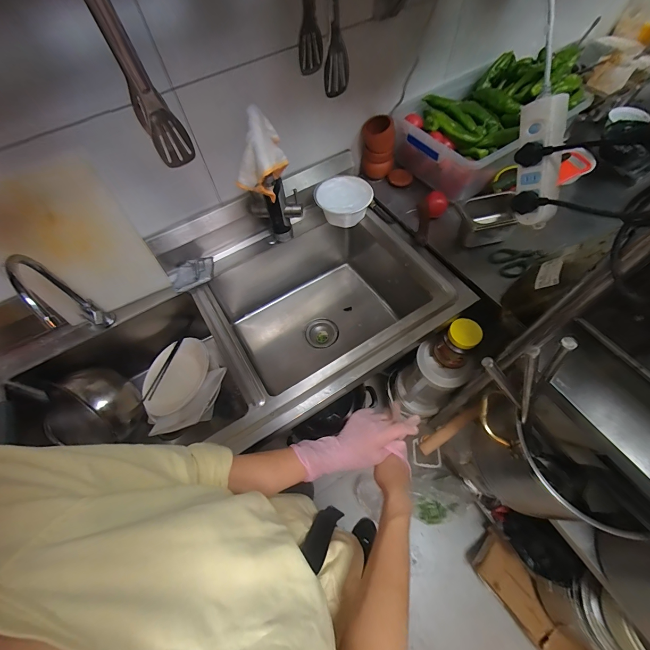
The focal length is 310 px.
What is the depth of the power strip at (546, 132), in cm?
47.1
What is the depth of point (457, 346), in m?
0.789
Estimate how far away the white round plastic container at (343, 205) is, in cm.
95.9
